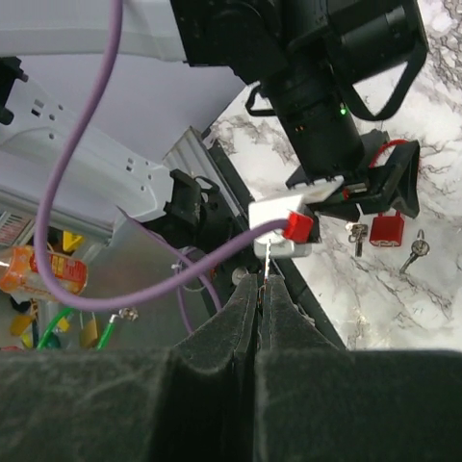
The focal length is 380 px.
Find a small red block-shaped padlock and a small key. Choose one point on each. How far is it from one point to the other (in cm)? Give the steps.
Small red block-shaped padlock: at (388, 226), depth ~ 42.0 cm
Small key: at (420, 247), depth ~ 40.8 cm
Offset in the image plane ~ 3.9 cm
Depth offset = 42.0 - 40.8 = 1.2 cm
Straight-line distance = sqrt(offset in the image plane**2 + depth offset**2) = sqrt(3.9**2 + 1.2**2) = 4.1 cm
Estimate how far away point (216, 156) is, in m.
0.695
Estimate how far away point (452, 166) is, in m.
0.418
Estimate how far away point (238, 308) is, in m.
0.106
